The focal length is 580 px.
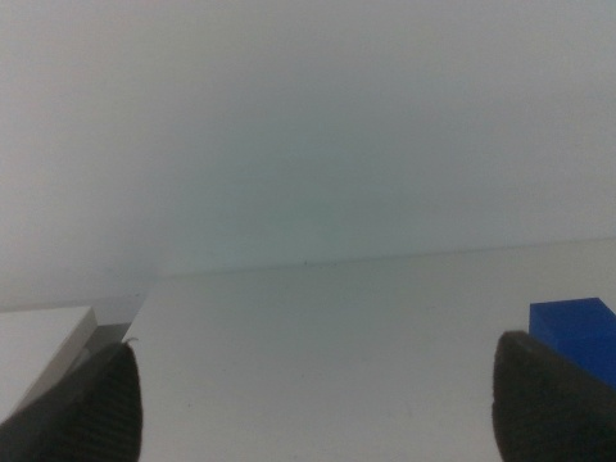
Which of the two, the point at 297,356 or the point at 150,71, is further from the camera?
the point at 150,71

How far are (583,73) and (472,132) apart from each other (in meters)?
0.115

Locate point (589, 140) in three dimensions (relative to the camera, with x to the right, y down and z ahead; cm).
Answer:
(28.4, -9.1, 59.2)

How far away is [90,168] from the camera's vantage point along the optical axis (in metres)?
0.617

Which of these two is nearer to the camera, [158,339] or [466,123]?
[158,339]

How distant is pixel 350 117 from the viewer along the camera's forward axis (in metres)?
0.588

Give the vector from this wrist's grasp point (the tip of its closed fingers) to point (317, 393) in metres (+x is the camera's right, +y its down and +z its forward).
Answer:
(0.004, 0.094, 0.320)

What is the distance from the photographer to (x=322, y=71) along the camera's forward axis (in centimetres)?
57.2

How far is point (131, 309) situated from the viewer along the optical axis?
2.239 ft

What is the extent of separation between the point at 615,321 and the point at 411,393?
0.481 feet

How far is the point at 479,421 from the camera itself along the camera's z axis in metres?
0.391

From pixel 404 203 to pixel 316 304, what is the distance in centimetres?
15.0

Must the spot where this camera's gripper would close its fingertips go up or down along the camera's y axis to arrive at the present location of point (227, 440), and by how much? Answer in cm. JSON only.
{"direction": "down", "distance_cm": 11.6}

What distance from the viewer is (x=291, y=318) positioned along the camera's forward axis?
1.797ft

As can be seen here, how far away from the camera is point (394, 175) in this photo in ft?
2.003

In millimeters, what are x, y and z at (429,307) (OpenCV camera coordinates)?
(113, 71, 540)

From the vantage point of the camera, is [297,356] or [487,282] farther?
[487,282]

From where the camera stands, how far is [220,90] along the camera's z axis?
582mm

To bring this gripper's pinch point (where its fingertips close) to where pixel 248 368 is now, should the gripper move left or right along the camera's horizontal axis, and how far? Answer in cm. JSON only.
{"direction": "left", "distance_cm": 5.2}

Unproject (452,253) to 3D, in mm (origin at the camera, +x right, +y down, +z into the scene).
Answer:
(159, 25, 640)

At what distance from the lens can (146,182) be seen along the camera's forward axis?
621 mm

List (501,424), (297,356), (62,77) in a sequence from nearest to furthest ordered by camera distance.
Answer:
(501,424) < (297,356) < (62,77)

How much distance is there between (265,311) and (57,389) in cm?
47.5

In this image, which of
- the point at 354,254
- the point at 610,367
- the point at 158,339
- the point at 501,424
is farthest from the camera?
the point at 354,254

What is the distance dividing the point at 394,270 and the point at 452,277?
62 mm

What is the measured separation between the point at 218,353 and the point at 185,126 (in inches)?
9.36

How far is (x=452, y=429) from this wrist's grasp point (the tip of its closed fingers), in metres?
0.301
